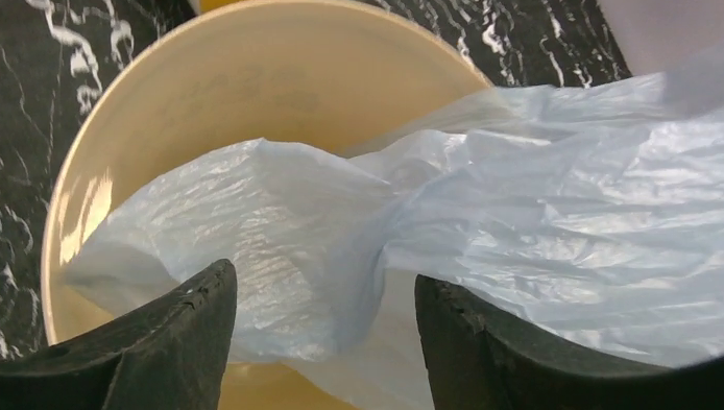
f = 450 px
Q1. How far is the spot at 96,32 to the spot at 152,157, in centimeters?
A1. It's about 23.6 centimeters.

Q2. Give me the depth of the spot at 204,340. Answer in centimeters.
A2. 11.0 centimeters or so.

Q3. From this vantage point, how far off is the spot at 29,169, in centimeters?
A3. Looks like 34.9 centimeters.

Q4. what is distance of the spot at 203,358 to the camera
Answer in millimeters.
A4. I'd say 108 millimeters.

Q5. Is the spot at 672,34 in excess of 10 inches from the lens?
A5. Yes

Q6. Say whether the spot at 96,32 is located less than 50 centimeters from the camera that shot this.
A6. Yes

